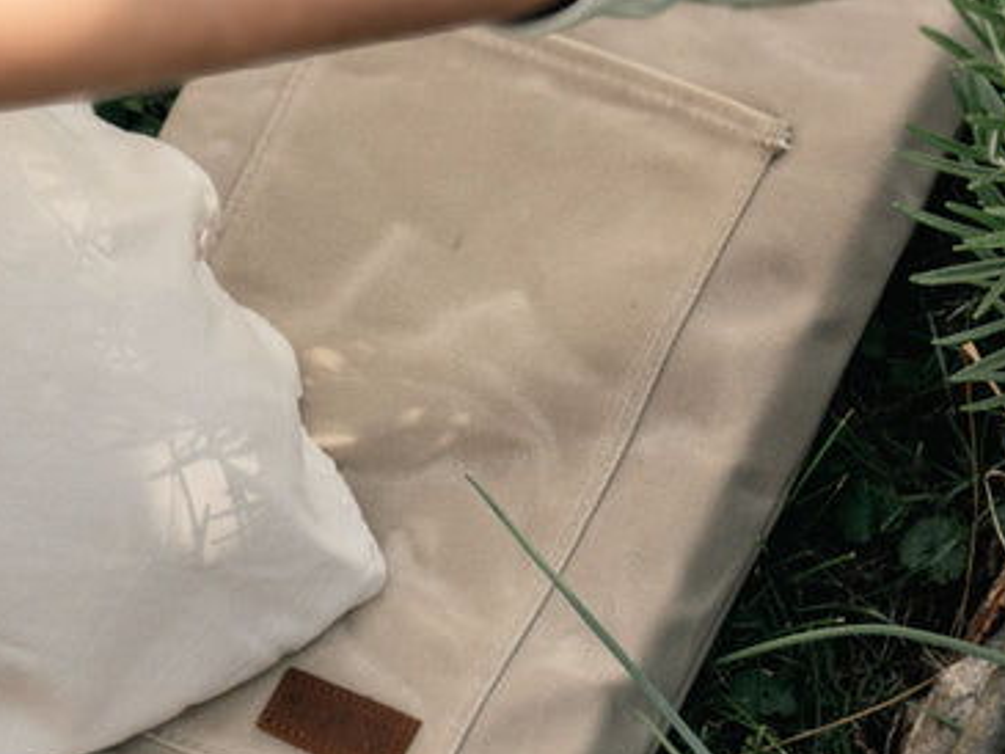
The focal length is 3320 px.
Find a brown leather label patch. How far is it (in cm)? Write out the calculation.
Pixel: (340, 725)
Endpoints: (271, 697), (406, 752)
Size in pixels = sqrt((406 - 271)^2 + (752 - 697)^2) = 146 px
Real size: about 3.7 cm
Distance from the camera = focal length * real size / size in pixels = 3320 * 3.7 / 146 = 84.1 cm
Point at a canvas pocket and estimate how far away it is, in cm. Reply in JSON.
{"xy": [463, 364], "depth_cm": 89.7}
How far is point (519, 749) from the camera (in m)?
0.85
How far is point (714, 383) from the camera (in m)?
0.89
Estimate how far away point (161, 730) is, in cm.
85.4
